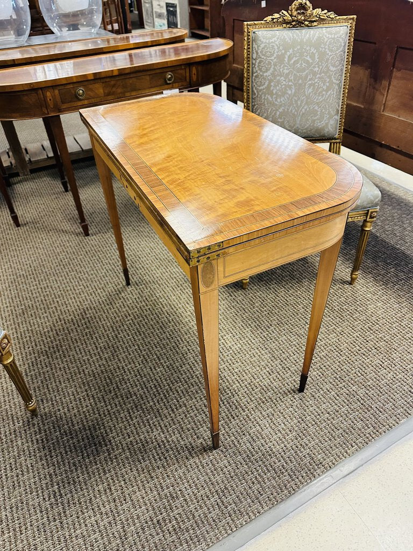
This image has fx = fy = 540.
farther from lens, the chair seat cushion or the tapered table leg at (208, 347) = chair seat cushion
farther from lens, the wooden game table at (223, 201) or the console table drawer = console table drawer
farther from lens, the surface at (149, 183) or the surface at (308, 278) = surface at (308, 278)
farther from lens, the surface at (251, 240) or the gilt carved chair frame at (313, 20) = gilt carved chair frame at (313, 20)
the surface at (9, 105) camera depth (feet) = 7.2
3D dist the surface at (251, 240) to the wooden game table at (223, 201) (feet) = 0.5
